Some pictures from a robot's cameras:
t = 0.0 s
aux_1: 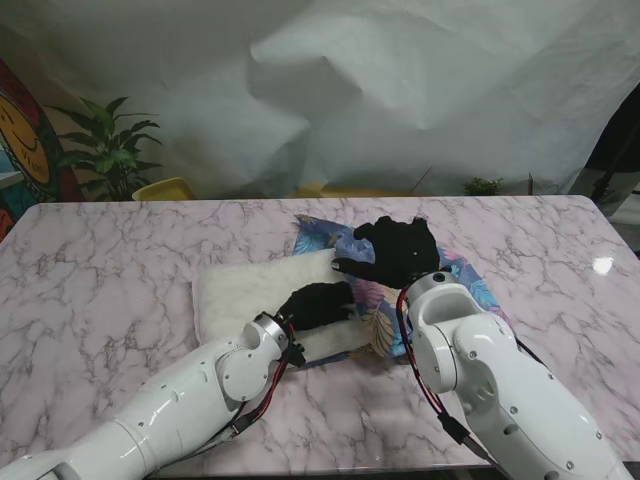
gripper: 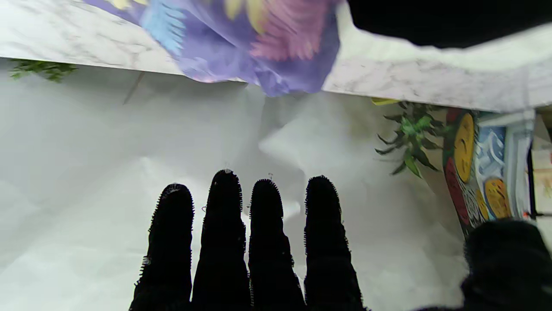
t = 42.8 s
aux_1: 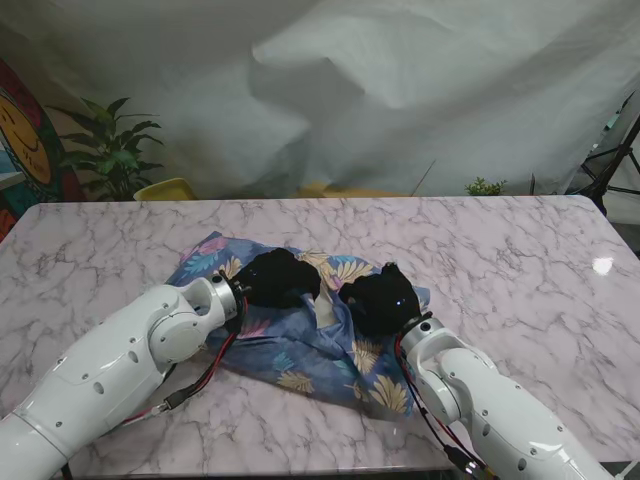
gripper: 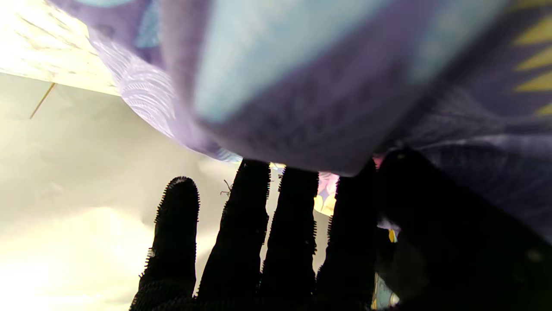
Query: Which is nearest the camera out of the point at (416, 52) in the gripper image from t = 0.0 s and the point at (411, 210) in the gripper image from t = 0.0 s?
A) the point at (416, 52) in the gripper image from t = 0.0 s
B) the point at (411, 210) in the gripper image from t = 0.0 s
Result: A
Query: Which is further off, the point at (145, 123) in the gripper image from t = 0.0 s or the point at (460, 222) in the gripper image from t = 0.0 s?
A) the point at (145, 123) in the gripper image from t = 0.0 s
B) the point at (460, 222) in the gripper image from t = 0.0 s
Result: B
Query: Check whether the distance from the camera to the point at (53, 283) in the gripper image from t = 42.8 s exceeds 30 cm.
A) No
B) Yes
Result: B
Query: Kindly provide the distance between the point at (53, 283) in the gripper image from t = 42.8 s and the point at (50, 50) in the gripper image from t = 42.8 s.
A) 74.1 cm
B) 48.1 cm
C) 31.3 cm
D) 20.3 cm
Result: B
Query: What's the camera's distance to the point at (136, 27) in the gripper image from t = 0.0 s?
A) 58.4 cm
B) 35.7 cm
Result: B
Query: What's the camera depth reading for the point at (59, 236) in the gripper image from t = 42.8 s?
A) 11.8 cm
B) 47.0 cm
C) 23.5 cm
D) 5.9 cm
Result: B
